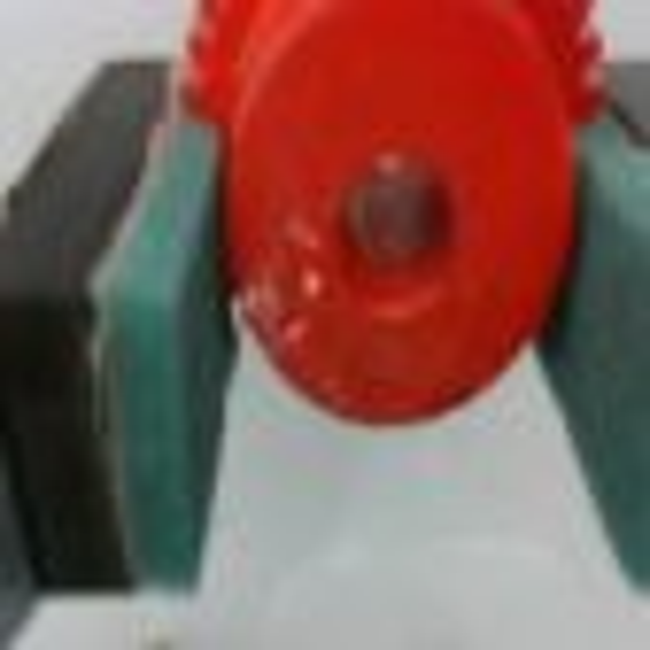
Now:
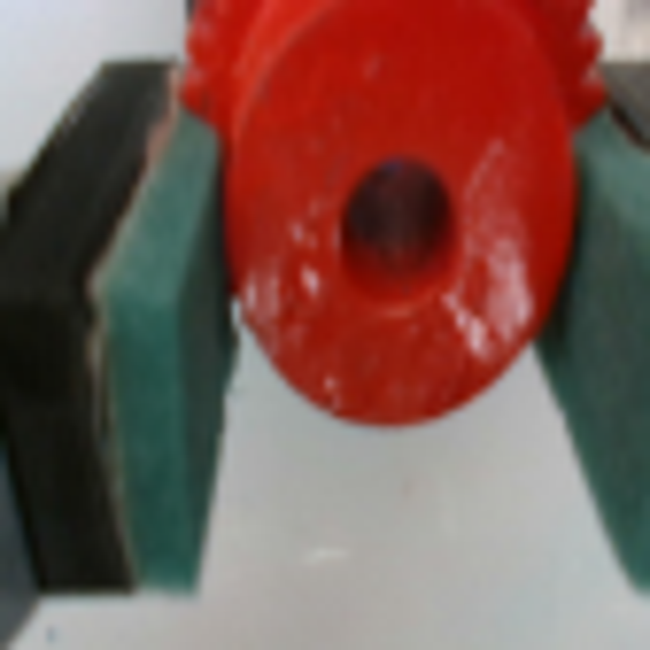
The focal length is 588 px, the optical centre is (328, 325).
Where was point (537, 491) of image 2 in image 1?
[565, 623]
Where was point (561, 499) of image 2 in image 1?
[589, 628]
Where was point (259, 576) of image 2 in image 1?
out of view
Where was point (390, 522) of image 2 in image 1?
out of view
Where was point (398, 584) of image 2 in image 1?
out of view
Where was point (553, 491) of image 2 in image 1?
[581, 621]
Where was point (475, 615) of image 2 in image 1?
out of view
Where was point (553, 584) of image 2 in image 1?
out of view
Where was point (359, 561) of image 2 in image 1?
out of view
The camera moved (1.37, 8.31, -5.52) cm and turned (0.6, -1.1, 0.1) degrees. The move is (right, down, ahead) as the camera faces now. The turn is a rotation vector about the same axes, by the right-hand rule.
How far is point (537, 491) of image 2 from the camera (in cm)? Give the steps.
Match in image 1: (565, 623)
Lens distortion: too large to triangulate
Depth: about 40.4 cm
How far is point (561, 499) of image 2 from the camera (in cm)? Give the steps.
Match in image 1: (589, 628)
Lens distortion: too large to triangulate
Depth: about 41.0 cm
